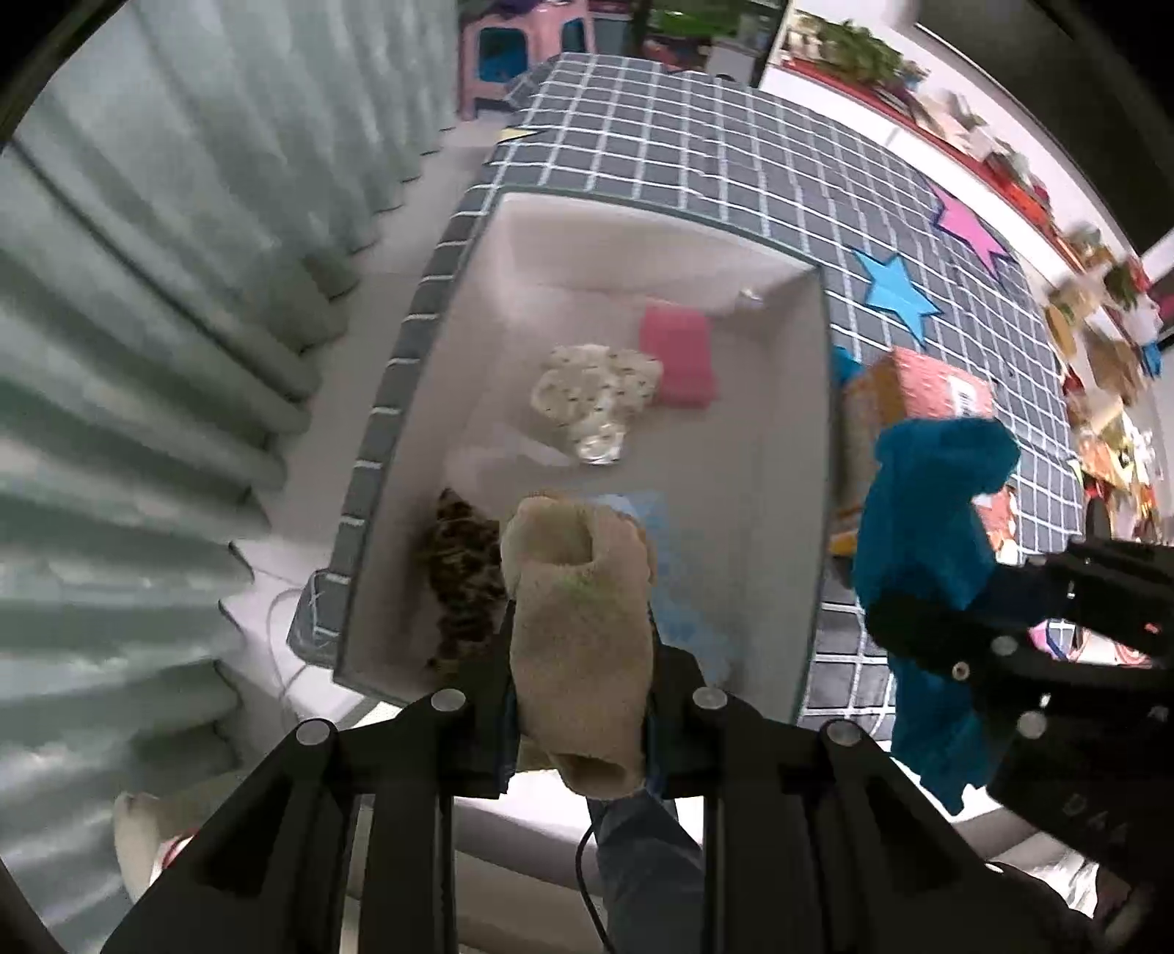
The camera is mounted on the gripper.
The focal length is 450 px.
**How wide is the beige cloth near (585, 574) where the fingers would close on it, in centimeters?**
2.9 centimeters

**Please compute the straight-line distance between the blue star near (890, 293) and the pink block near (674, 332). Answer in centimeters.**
27.4 centimeters

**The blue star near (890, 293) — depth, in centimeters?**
34.2 centimeters

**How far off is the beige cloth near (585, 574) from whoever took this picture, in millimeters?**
95 millimeters

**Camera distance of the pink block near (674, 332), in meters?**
0.295 meters

